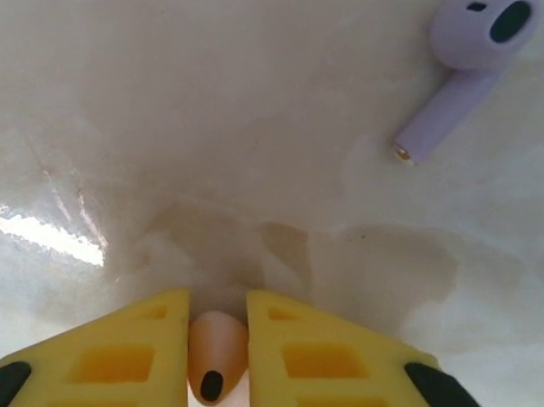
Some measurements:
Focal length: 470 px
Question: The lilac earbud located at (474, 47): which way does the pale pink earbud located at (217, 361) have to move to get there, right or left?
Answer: right

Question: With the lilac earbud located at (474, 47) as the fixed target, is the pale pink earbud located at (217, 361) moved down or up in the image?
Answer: up

